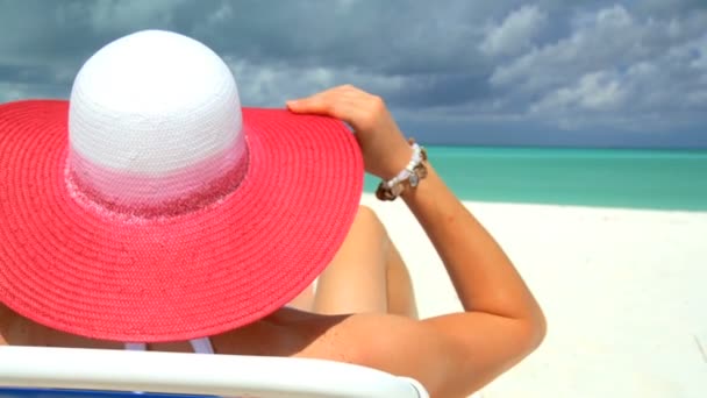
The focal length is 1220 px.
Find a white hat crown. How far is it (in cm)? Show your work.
Location: (155, 123)
Opposite edges: (90, 196), (215, 54)
Apparent size = √((215 - 90)² + (196 - 54)²) = 189 px
Real size ≈ 17.6 cm
Depth = focal length × real size / apparent size = 1220 × 17.6 / 189 = 113.6 cm
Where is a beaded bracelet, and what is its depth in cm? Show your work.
Location: (405, 175)
Opposite edges: (383, 199), (426, 150)
Apparent size = √((426 - 383)² + (199 - 150)²) = 65 px
Real size ≈ 7.6 cm
Depth = focal length × real size / apparent size = 1220 × 7.6 / 65 = 142.6 cm
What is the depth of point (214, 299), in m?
1.119
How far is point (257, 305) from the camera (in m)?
1.116
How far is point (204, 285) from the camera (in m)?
1.127
